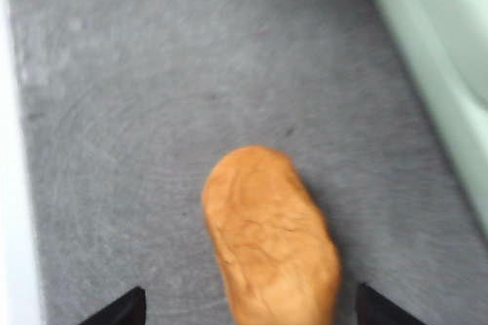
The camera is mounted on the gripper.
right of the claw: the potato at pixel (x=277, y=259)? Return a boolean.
True
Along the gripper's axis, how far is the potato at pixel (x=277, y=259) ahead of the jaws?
4.8 centimeters.
